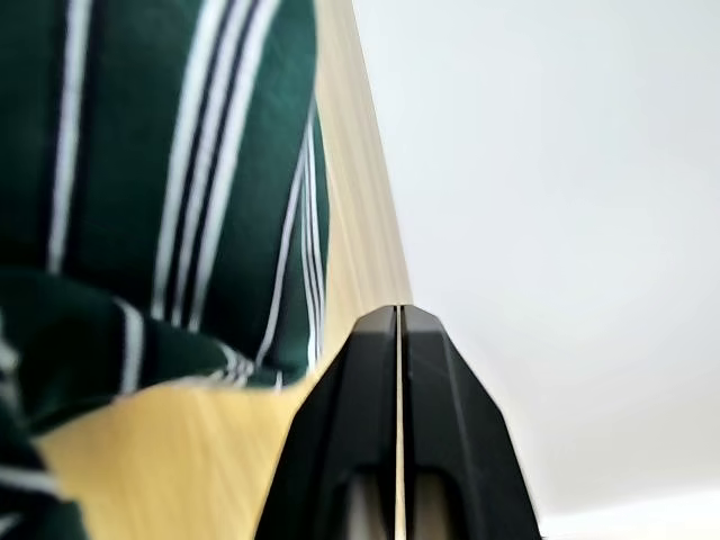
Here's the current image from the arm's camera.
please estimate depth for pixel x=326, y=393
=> It's about 6 cm away.
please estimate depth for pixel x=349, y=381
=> It's about 7 cm away.
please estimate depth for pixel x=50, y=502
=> It's about 8 cm away.
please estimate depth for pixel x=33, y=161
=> It's about 7 cm away.
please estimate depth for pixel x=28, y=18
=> It's about 7 cm away.
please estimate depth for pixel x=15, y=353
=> It's about 7 cm away.
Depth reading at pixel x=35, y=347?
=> Looks like 7 cm.
